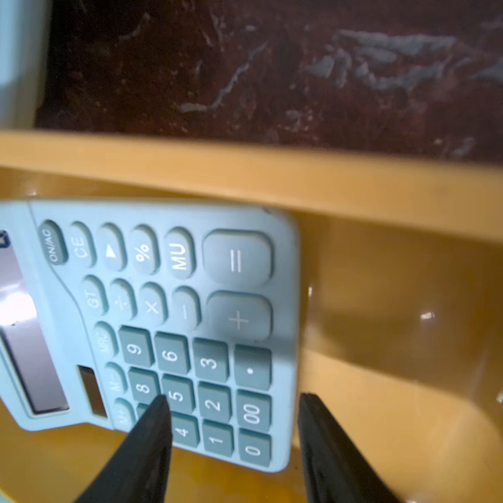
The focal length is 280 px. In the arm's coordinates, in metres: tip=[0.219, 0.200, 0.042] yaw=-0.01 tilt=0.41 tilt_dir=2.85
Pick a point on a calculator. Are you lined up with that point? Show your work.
Calculator: at (120, 302)
Where the gripper would land: (251, 373)
Gap right in the picture ≈ -0.053 m
Gap up in the picture ≈ 0.021 m
Picture right, in the arm's axes = (cos(yaw), sin(yaw)) = (cos(-0.01), sin(-0.01)) = (1.000, -0.010)
Picture up, in the arm's axes = (-sin(yaw), cos(yaw)) = (0.010, 1.000)
Move = gap right × picture right + gap up × picture up = -0.053 × (1.000, -0.010) + 0.021 × (0.010, 1.000) = (-0.053, 0.022) m
Goal = tip + move = (0.219, 0.200) + (-0.053, 0.022) = (0.166, 0.222) m
Distance to move = √((-0.053)² + 0.022²) = 0.057 m
Lined up (within 0.02 m)? 0.057 ≥ 0.02, so no
